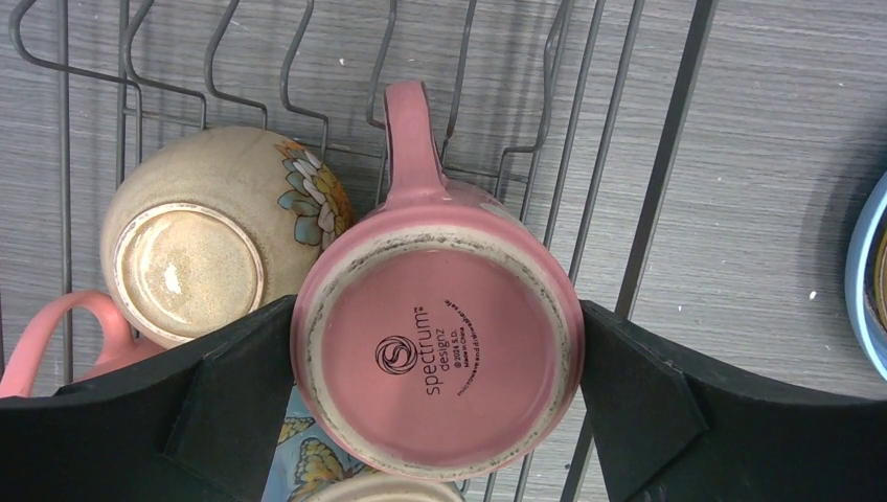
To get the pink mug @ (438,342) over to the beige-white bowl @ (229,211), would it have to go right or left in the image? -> left
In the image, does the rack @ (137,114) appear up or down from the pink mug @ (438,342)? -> up
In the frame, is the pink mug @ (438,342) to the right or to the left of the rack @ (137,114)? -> right
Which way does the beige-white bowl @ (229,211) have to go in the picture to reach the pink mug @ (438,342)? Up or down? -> down
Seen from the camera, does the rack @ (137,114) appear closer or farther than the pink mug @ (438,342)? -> farther
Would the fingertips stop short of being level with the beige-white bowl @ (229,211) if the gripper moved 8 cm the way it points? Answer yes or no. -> no
